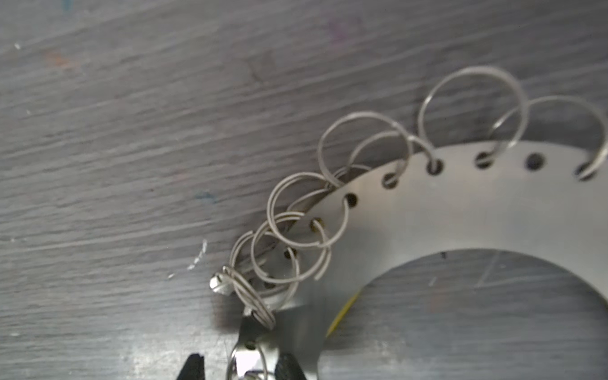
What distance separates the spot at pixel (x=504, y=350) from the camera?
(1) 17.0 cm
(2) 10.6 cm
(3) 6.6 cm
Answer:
(2)
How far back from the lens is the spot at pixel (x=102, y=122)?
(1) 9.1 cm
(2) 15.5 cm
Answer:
(1)
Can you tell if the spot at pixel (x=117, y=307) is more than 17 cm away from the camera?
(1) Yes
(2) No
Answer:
(2)
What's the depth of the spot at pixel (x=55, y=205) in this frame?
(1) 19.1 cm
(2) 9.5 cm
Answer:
(2)
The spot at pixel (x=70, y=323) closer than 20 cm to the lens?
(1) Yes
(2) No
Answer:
(1)
